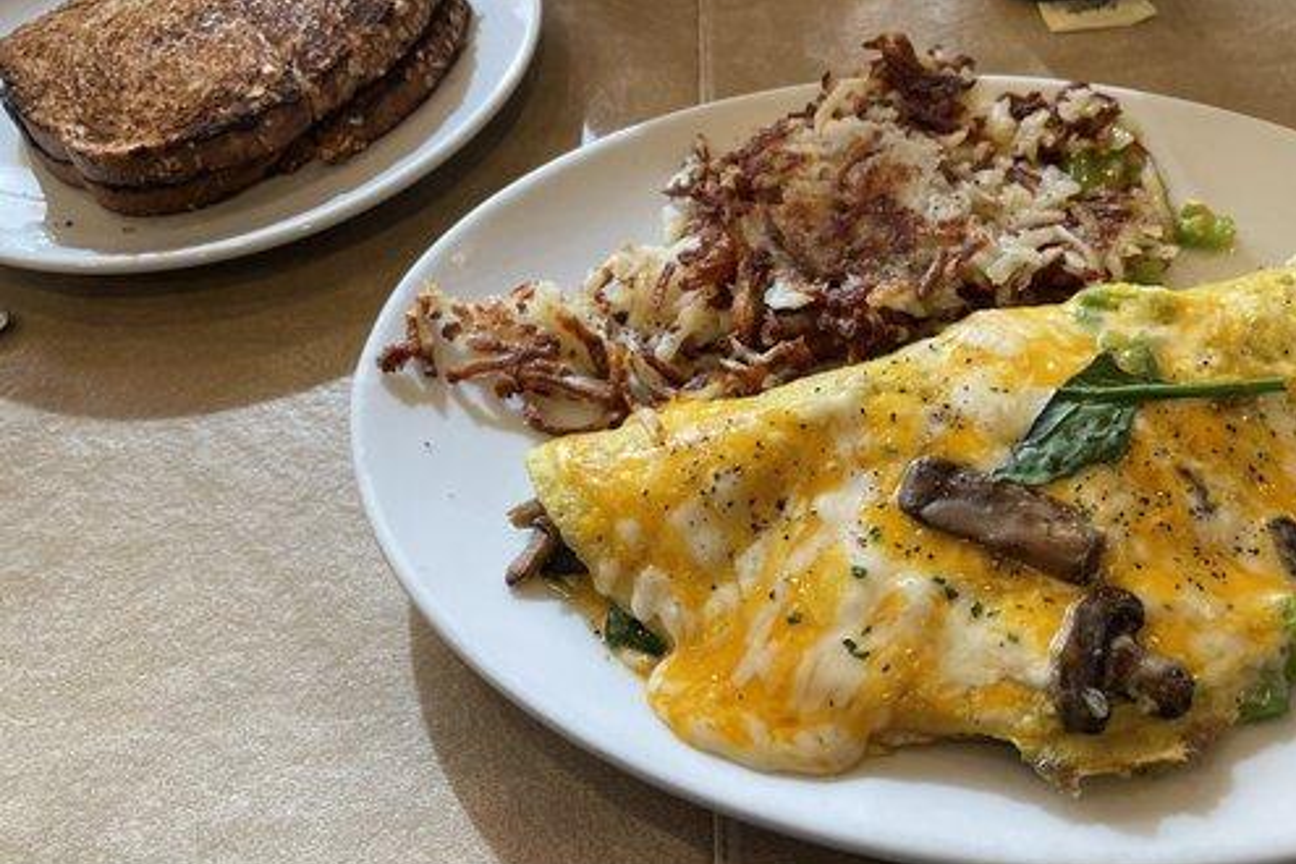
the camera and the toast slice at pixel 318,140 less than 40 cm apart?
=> No
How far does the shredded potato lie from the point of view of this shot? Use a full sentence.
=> Looking through the camera, the shredded potato is about 56.8 cm away.
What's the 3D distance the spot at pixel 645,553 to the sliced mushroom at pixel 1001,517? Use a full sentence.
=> The spot at pixel 645,553 and the sliced mushroom at pixel 1001,517 are 8.2 cm apart.
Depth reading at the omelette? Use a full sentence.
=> The estimated depth of the omelette from the camera is 46.7 cm.
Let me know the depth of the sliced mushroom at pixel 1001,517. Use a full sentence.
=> The camera sees the sliced mushroom at pixel 1001,517 at a depth of 46.8 cm.
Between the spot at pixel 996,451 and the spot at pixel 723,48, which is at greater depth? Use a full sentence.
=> From the camera's viewpoint, the farther of the spot at pixel 996,451 and the spot at pixel 723,48 is the spot at pixel 723,48.
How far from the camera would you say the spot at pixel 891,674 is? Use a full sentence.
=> Along the camera's viewing axis, the spot at pixel 891,674 is 45.7 cm out.
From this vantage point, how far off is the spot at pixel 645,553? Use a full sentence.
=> From the lens, the spot at pixel 645,553 is about 48.6 cm away.
